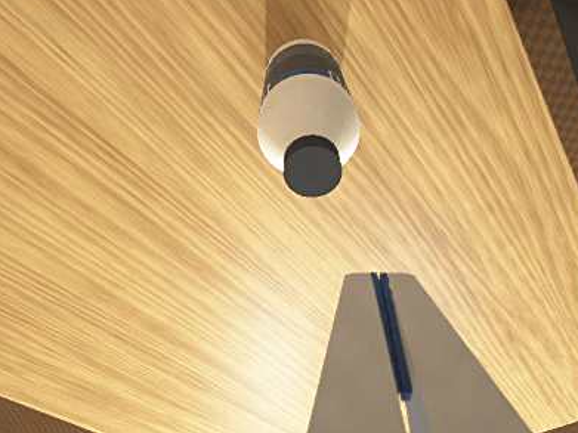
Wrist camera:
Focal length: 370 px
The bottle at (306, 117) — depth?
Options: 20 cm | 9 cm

20 cm

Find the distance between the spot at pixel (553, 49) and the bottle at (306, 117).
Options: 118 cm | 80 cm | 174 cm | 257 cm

118 cm

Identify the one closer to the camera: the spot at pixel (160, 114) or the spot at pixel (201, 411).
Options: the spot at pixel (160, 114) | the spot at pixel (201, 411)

the spot at pixel (160, 114)

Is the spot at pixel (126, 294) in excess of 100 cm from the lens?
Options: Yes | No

No

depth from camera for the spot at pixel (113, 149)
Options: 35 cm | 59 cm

35 cm

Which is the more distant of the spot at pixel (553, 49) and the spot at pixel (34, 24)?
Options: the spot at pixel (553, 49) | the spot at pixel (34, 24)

the spot at pixel (553, 49)

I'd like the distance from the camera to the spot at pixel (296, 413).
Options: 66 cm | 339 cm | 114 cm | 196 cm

66 cm

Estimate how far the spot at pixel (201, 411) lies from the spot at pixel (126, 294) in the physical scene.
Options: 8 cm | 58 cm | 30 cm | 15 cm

30 cm

